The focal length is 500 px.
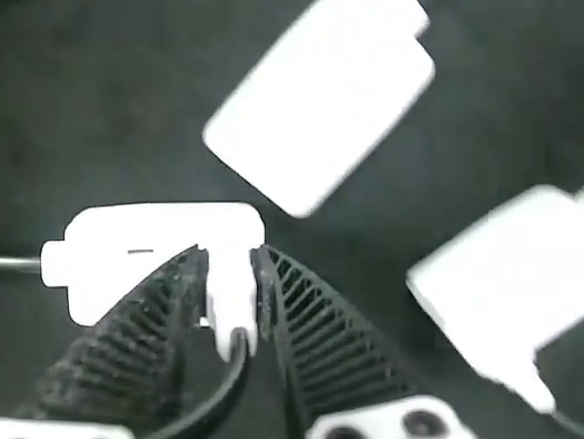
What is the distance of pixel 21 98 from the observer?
0.415ft

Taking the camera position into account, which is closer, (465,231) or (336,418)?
(336,418)

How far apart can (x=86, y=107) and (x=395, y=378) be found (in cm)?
9.9

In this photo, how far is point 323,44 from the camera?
11.0 cm

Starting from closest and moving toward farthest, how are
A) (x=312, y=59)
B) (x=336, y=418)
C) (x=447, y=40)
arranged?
(x=336, y=418), (x=312, y=59), (x=447, y=40)

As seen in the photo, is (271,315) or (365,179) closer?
(271,315)

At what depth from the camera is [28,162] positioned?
0.132m

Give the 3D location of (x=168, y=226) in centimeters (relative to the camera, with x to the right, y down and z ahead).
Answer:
(-3.3, 0.2, 13.2)

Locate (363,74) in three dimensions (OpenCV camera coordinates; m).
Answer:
(0.016, -0.032, 0.112)

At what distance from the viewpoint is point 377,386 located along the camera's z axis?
0.294 feet

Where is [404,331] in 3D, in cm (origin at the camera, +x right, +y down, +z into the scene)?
(3.5, 3.5, 16.2)

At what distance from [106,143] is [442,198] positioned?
9.5 centimetres

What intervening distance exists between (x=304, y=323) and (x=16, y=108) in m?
0.092

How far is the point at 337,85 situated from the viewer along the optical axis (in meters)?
0.112

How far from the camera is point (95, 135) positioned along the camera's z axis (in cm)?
13.1

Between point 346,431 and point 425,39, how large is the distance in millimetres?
98

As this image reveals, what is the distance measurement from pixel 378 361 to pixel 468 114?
7.8 centimetres

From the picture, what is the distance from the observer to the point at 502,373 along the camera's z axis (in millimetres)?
137

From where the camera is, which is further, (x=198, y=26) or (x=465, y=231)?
(x=465, y=231)

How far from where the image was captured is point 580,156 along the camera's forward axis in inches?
5.77

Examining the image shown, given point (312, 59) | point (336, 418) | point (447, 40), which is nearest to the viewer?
point (336, 418)

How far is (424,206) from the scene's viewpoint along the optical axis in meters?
0.148
